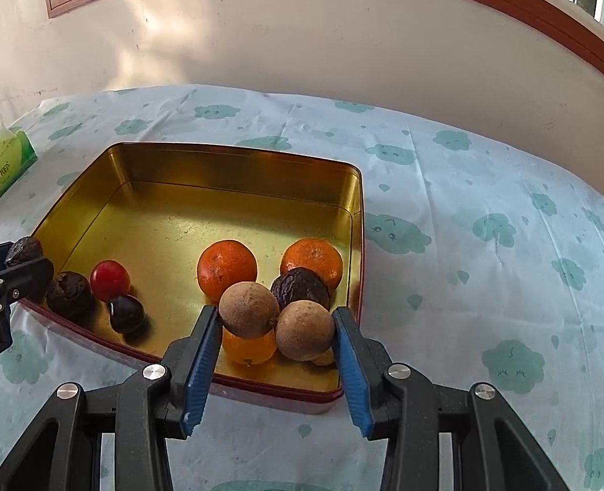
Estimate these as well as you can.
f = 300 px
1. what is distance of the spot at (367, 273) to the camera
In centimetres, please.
The spot at (367, 273) sits about 22.6 centimetres away.
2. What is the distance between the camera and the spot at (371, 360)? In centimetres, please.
Roughly 8.3 centimetres.
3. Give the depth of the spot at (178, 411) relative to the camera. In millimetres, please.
Roughly 62 millimetres from the viewpoint.
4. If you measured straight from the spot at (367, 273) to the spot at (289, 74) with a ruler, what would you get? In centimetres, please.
approx 45.9 centimetres
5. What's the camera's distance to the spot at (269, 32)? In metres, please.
That's 0.458 metres.
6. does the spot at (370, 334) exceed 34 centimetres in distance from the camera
No
